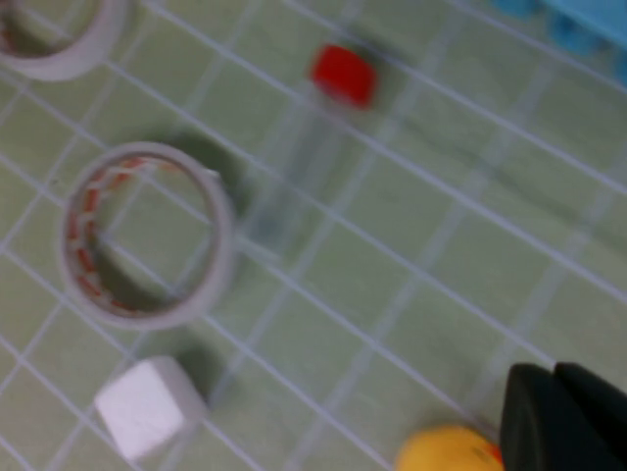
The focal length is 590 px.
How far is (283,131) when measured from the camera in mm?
300

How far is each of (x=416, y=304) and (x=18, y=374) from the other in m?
0.208

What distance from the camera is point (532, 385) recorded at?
0.102 m

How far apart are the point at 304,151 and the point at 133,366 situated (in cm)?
13.2

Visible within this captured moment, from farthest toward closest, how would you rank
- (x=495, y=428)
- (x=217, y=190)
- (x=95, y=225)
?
(x=95, y=225) > (x=217, y=190) > (x=495, y=428)

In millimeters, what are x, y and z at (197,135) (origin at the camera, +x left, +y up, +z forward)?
(57, 56, 310)

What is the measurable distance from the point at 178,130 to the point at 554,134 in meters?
0.185

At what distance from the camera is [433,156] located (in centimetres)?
28.2

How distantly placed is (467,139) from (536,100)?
35 millimetres

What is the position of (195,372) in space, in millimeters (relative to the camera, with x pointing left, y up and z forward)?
(54, -64, 290)

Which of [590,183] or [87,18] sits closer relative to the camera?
[590,183]

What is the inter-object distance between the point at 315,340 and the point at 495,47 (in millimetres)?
164

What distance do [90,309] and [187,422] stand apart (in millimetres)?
74

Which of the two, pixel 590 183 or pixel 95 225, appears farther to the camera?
pixel 95 225

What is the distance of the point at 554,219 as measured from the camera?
0.266 m

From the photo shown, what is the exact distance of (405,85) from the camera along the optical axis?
0.291 meters

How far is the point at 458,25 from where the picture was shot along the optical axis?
11.43 inches

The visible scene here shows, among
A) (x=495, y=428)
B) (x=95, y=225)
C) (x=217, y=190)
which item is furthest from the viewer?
(x=95, y=225)

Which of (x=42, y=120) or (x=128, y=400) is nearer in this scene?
(x=128, y=400)

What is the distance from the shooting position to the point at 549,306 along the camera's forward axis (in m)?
0.261

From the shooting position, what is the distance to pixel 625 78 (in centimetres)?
26.5

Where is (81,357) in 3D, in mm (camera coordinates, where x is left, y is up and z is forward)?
(114, -59, 304)

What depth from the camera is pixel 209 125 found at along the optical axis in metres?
0.310
